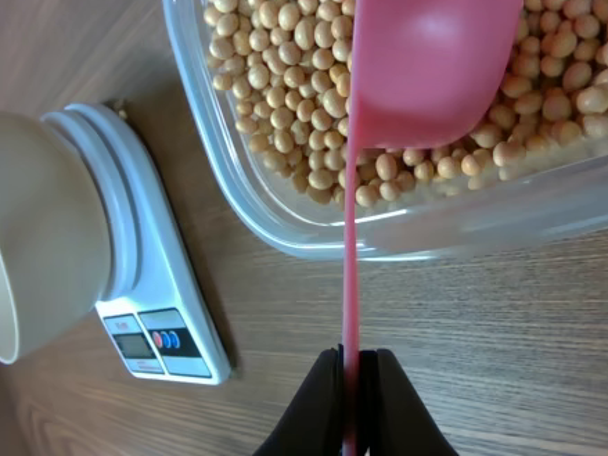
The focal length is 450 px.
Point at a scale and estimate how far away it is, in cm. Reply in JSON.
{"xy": [151, 308], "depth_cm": 31.9}
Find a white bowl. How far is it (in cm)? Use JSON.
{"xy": [17, 219], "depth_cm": 23.2}
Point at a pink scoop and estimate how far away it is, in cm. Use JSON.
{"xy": [438, 3], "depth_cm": 8.4}
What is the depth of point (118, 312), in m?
0.359
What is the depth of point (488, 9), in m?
0.086
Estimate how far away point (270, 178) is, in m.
0.134
